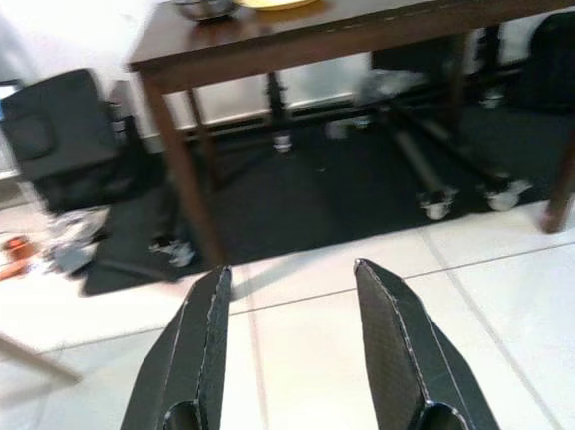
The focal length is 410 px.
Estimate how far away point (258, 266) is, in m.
1.120
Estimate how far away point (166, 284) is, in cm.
112.7
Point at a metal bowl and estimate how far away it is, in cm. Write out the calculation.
Location: (204, 0)
Edges: (173, 3), (236, 3)
Apparent span = 236 − 173 = 63 px
Actual span ≈ 12.6 cm
Distance = focal length × actual span ÷ apparent span = 410 × 12.6 ÷ 63 = 82.0 cm
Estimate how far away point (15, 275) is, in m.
1.277
